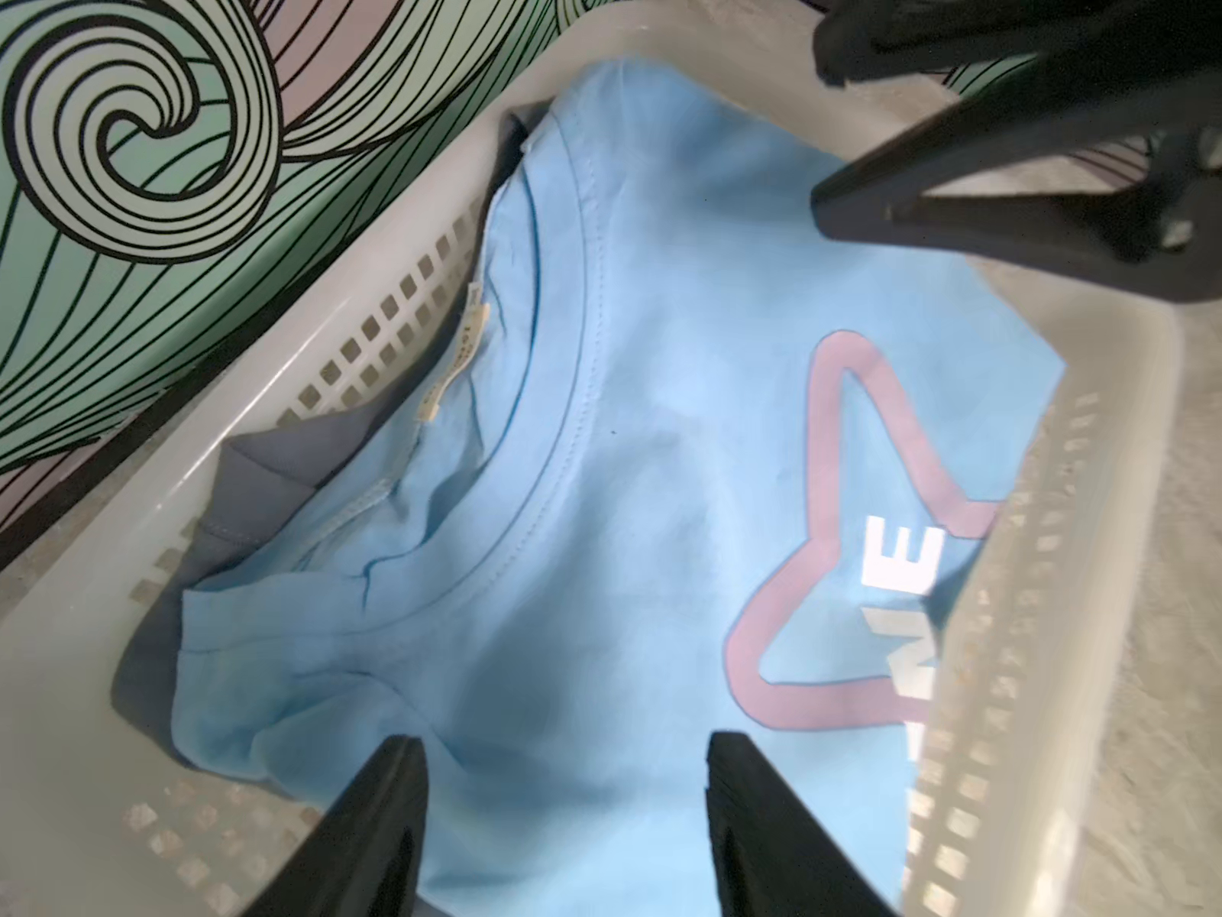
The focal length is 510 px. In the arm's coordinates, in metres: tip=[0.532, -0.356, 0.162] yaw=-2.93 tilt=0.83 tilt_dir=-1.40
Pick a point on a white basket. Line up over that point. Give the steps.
White basket: pixel (118, 835)
Spot straight below the gripper: (561, 726)
Offset right in the picture ≈ -0.111 m
Offset up in the picture ≈ -0.023 m
Picture right, in the arm's axes = (cos(yaw), sin(yaw)) = (cos(-2.93), sin(-2.93)) = (-0.978, -0.210)
Picture up, in the arm's axes = (-sin(yaw), cos(yaw)) = (0.210, -0.978)
Move = offset right × picture right + offset up × picture up = -0.111 × (-0.978, -0.210) + (-0.023) × (0.210, -0.978) = (0.104, 0.046) m
Target = tip + move = (0.532, -0.356) + (0.104, 0.046) = (0.636, -0.310) m
Distance to move = √(0.104² + 0.046²) = 0.114 m
Already lined up (within 0.02 m)? 0.114 ≥ 0.02, so no
